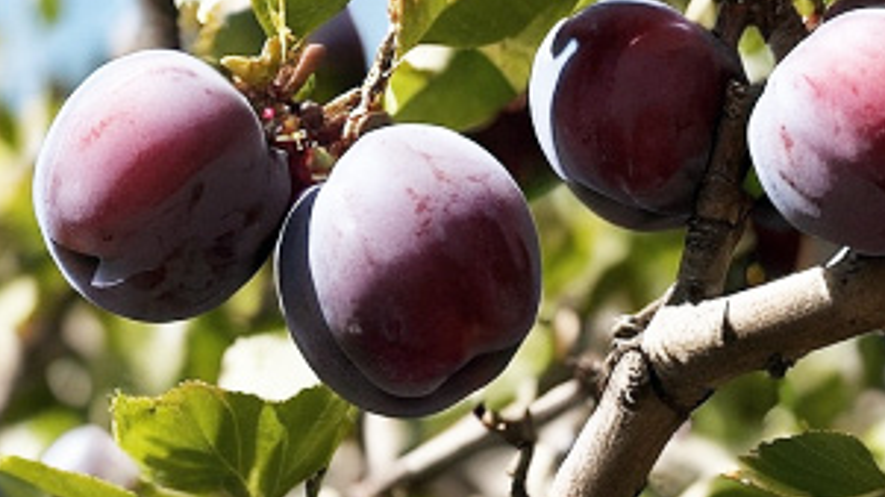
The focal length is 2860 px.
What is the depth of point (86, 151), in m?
0.480
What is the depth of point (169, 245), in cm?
48.3
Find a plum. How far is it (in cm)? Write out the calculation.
Pixel: (410, 272)
Edge pixels: (383, 413), (439, 127)
Size in pixels = sqrt((439 - 383)^2 + (413 - 127)^2) = 291 px
Actual size: about 4.8 cm
Depth = focal length * actual size / size in pixels = 2860 * 4.8 / 291 = 47.2 cm
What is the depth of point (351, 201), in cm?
46.8
